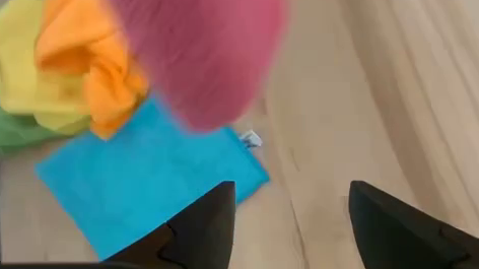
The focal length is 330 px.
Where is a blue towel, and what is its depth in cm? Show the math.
Pixel: (123, 181)
Edge pixels: (71, 215), (232, 130)
Size in pixels = sqrt((232 - 71)^2 + (215 - 130)^2) = 182 px
Actual size ≈ 19.9 cm
Distance = focal length * actual size / size in pixels = 330 * 19.9 / 182 = 36.1 cm
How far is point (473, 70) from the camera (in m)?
0.334
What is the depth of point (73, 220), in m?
0.356
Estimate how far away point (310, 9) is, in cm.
37.5
